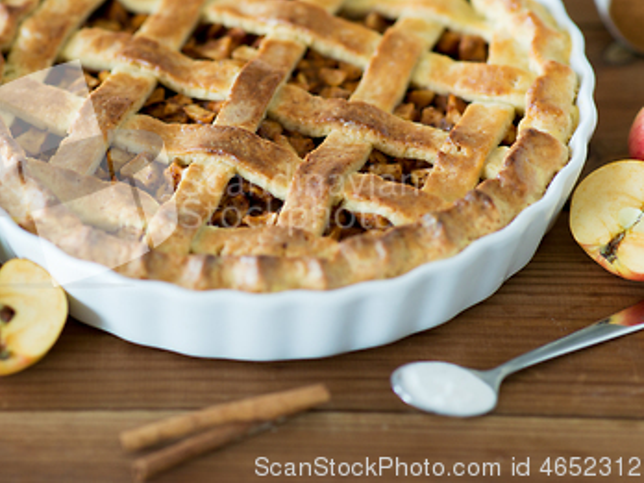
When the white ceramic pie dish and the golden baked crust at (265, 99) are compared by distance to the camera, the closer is the white ceramic pie dish.
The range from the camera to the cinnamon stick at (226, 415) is 492 mm.
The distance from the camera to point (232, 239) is 511 mm.
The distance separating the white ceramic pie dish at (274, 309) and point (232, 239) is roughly 37 mm.
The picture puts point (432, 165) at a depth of 554 mm.
